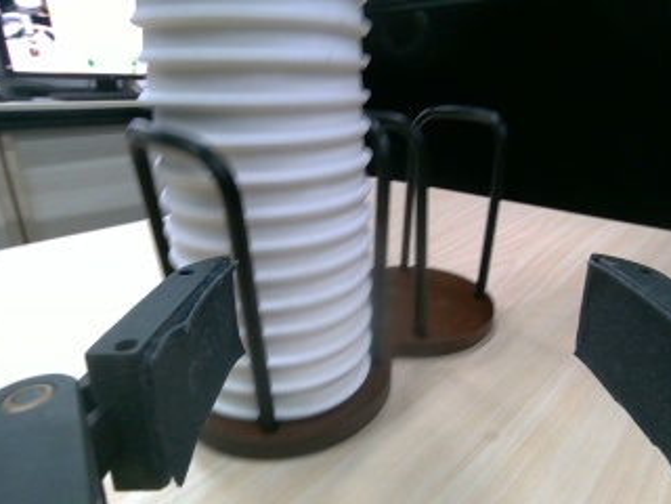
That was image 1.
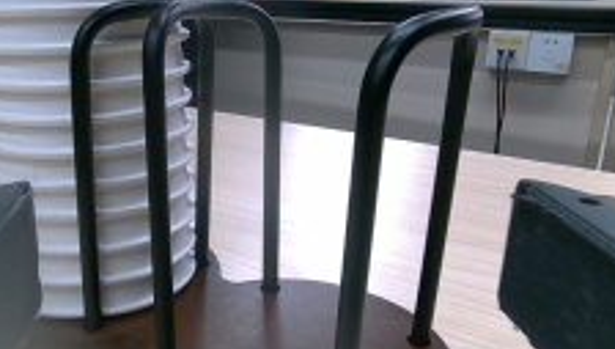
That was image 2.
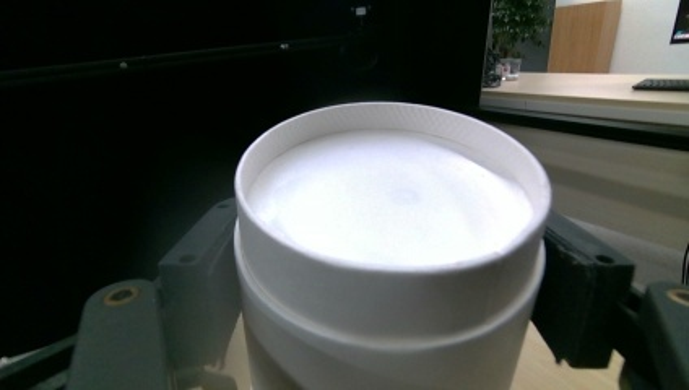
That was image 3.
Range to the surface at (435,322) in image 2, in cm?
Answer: Around 26.0 cm
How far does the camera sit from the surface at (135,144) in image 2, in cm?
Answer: Around 20.9 cm
